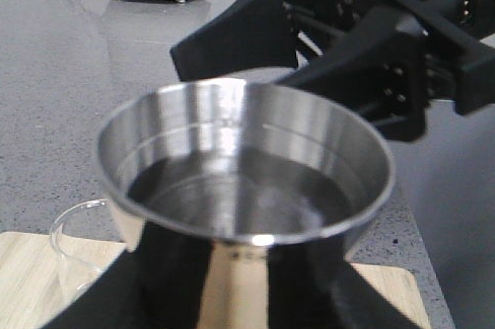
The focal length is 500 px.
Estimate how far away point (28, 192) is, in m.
0.395
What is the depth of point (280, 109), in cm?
11.0
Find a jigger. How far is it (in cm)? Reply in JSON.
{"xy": [244, 187], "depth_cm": 11.5}
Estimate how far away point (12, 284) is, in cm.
29.1
